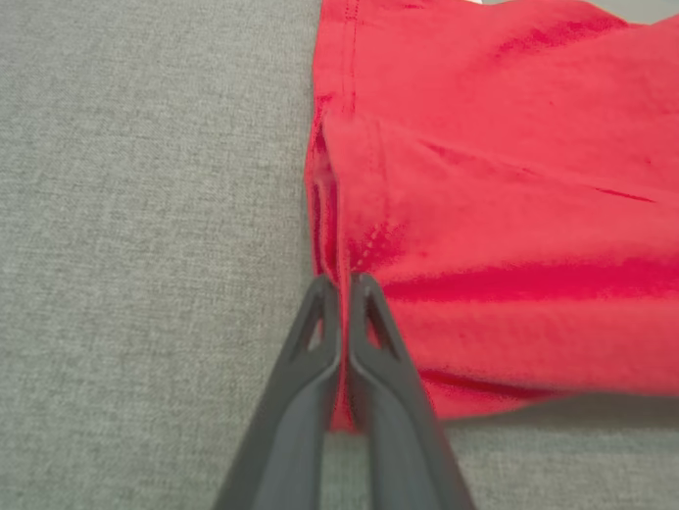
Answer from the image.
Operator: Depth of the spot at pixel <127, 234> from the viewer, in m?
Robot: Around 0.133 meters
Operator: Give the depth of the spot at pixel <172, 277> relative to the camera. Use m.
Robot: Around 0.128 meters
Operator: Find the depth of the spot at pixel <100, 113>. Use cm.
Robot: Around 16.0 centimeters
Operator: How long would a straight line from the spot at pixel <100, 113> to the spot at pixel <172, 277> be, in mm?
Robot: Around 72 millimeters
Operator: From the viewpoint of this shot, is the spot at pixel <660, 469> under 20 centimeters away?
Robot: Yes
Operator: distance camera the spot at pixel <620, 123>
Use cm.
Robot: Around 18.7 centimeters
